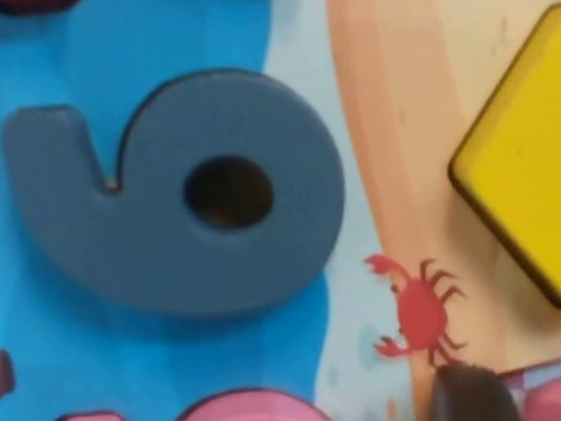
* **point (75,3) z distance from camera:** 11.4 cm.
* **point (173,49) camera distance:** 11.5 cm.
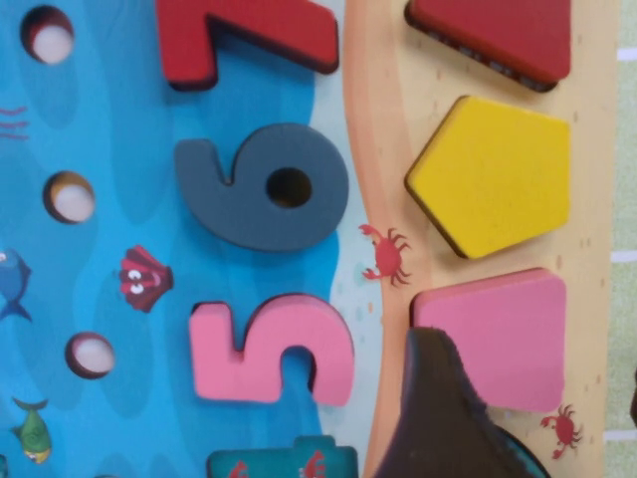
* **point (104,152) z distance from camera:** 14.4 cm.
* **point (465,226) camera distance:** 13.7 cm.
